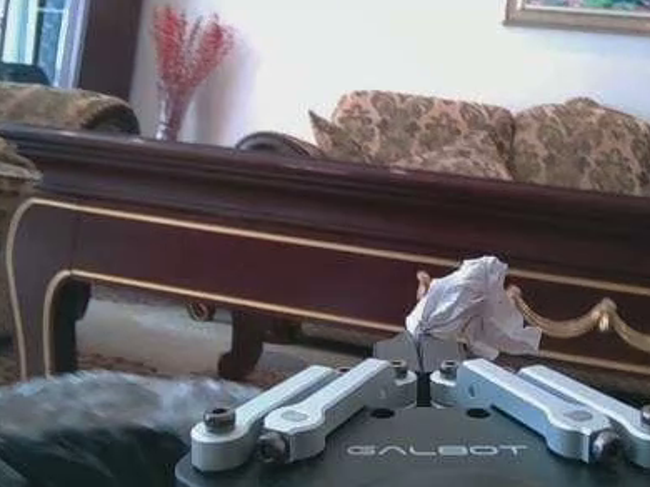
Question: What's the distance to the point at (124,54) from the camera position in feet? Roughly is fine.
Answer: 11ft.

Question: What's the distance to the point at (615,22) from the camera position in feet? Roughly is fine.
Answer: 9ft.

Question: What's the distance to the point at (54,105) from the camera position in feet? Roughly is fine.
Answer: 6ft.

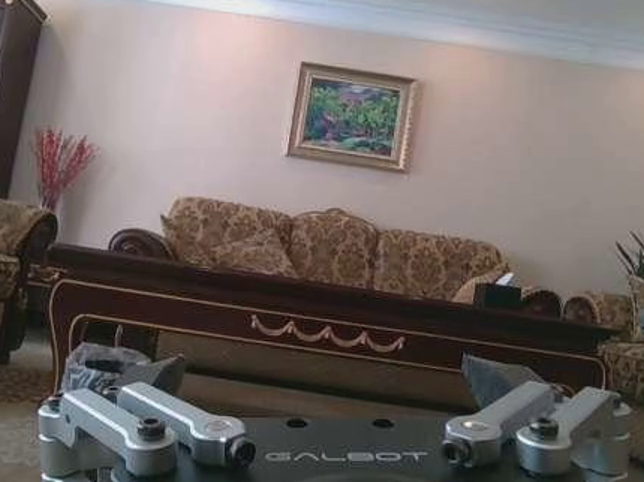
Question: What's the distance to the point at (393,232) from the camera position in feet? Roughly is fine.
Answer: 12ft.

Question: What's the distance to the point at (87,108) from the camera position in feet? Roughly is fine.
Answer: 13ft.

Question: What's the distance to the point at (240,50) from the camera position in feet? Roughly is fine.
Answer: 13ft.

